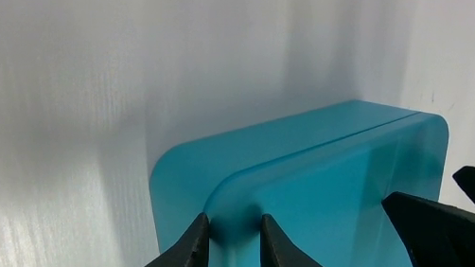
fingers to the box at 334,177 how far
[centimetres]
5.5
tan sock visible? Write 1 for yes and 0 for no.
0
